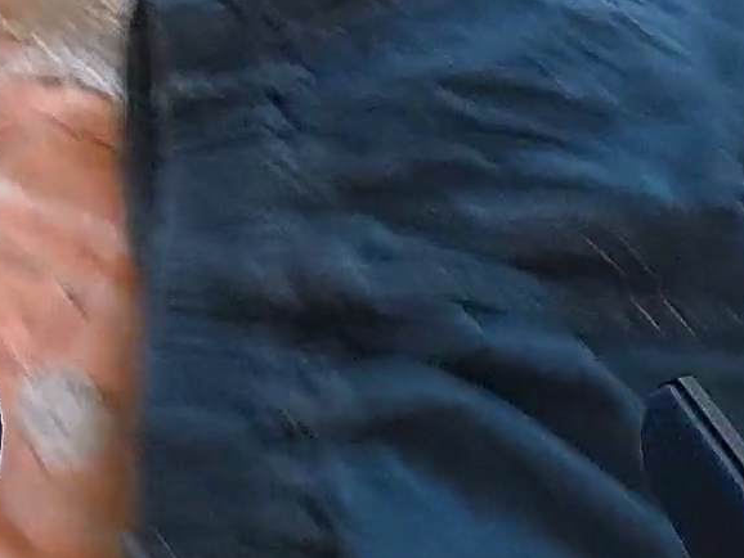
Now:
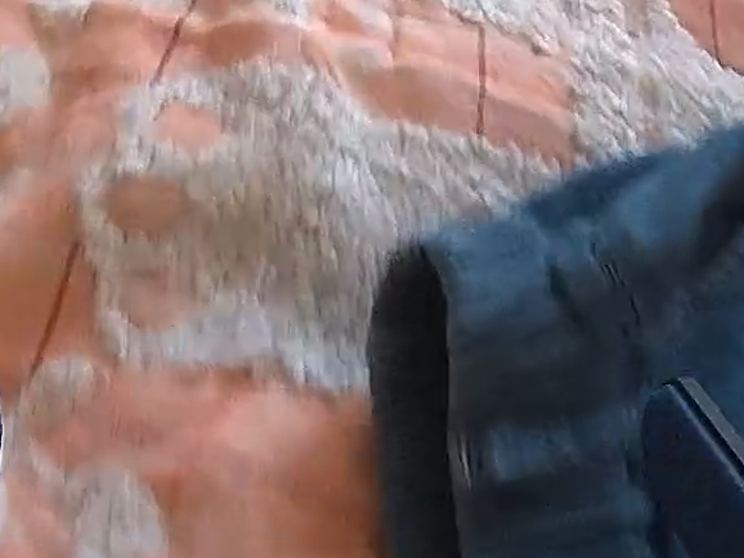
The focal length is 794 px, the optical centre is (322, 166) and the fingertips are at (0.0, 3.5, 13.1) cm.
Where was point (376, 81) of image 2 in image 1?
out of view
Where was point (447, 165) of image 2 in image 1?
out of view
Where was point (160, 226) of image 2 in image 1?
[13, 10]
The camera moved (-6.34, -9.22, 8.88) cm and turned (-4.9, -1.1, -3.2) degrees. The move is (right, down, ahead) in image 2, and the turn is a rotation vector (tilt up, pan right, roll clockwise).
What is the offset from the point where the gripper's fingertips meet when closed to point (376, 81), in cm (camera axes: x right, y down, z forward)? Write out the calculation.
In image 1: out of view, so can't triangulate
Depth ≈ 18.7 cm
Right of the camera = (x − centre x) × depth / focal length = (376 − 322) × 18.7 / 794 = 1.3 cm
Down from the camera = (y − centre y) × depth / focal length = (81 − 166) × 18.7 / 794 = -2.0 cm
From the fingertips = (right, down, depth) − fingertips = (1.3, -2.0, 18.7) − (0.0, 3.5, 13.1) = (1.3, -5.5, 5.6) cm
Between the fingers? no
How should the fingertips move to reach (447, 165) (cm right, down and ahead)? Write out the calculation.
In image 1: out of view, so can't triangulate
Depth ≈ 17.9 cm
Right of the camera = (x − centre x) × depth / focal length = (447 − 322) × 17.9 / 794 = 2.8 cm
Down from the camera = (y − centre y) × depth / focal length = (165 − 166) × 17.9 / 794 = 0.0 cm
From the fingertips = (right, down, depth) − fingertips = (2.8, 0.0, 17.9) − (0.0, 3.5, 13.1) = (2.8, -3.5, 4.8) cm
Between the fingers? no
